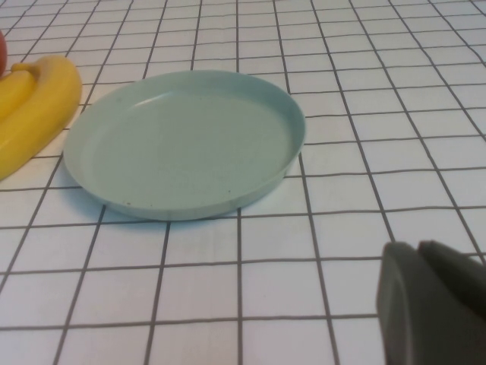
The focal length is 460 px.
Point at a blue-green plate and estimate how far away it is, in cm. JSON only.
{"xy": [183, 140], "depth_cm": 40.4}
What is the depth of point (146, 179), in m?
0.365
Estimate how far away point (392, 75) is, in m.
0.488
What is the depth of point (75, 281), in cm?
29.3
